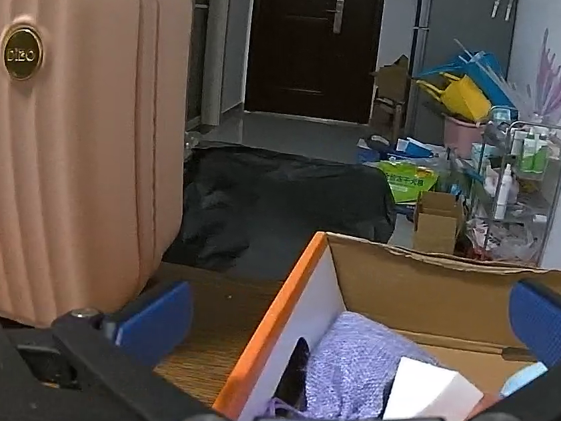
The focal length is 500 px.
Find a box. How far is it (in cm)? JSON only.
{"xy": [438, 215], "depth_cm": 194.7}
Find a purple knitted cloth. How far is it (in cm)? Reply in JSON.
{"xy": [353, 363], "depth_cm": 22.4}
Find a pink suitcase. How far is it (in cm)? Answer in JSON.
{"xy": [5, 83], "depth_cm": 20.5}
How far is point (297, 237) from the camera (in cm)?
101.9
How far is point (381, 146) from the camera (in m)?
3.039
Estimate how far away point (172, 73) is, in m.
0.301
